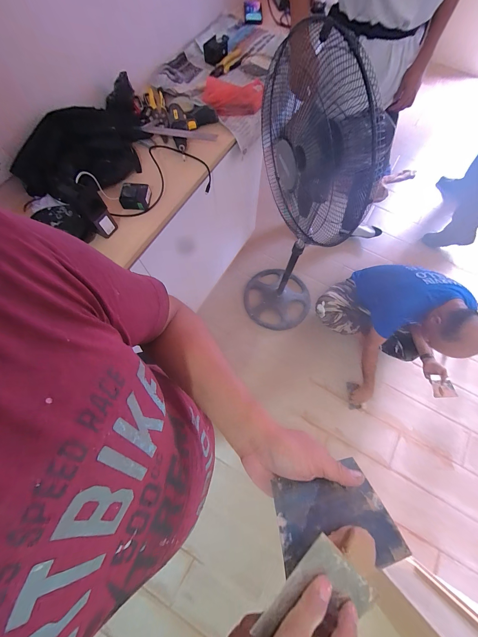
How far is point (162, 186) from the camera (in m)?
0.764
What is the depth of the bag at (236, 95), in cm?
90.5
